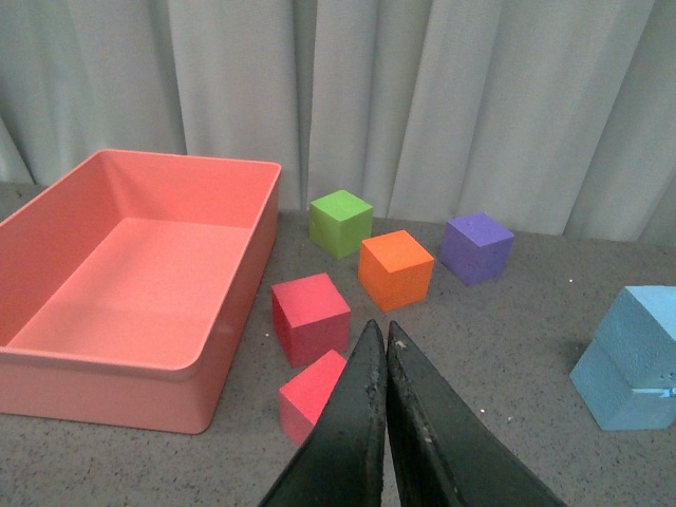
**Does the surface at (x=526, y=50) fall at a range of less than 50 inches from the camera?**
Yes.

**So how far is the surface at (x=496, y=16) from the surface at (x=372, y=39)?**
That's roughly 5.5 inches.

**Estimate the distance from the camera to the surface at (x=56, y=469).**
I'd say 12.6 inches.

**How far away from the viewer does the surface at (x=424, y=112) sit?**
20.7 inches, roughly.

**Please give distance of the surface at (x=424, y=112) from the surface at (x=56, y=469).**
Roughly 20.3 inches.

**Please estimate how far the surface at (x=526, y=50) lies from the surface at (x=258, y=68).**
Around 12.8 inches.

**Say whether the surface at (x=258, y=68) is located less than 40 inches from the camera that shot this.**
Yes.

